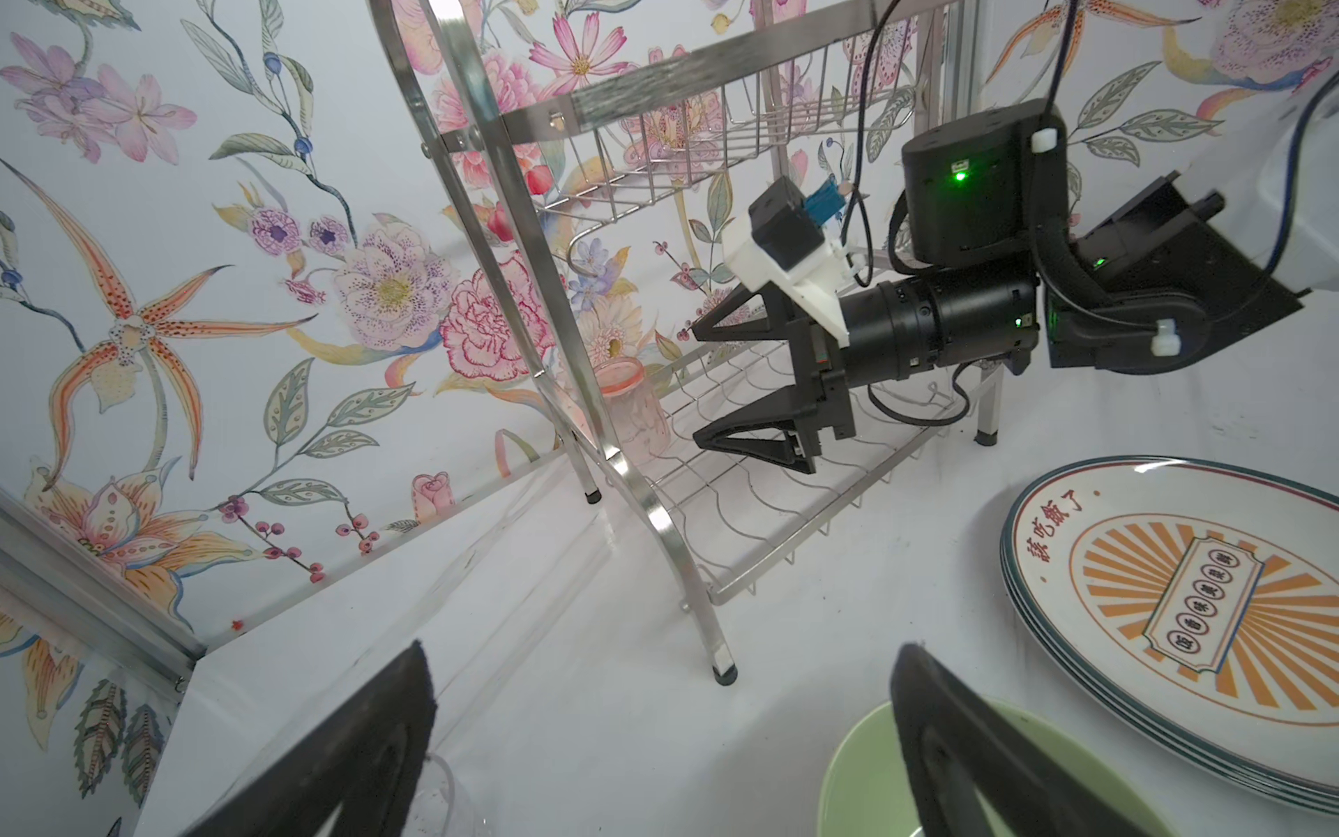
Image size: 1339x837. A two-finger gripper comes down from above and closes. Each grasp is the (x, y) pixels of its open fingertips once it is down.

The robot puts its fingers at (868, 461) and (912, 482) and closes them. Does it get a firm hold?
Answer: Yes

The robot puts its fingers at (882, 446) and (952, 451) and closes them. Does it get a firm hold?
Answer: No

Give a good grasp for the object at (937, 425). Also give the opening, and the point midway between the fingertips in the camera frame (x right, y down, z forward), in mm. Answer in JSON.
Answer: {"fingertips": [[875, 460], [923, 469]], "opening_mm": 40, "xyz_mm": [215, 49, 430]}

